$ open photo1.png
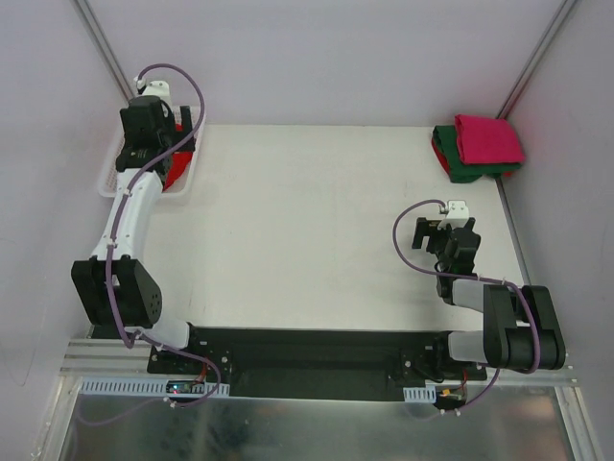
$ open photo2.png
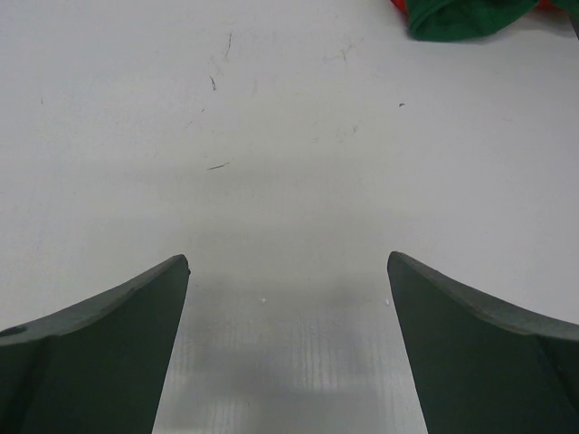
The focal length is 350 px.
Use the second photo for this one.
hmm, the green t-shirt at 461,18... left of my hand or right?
right

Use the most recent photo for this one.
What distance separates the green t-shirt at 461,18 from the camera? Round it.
26 cm

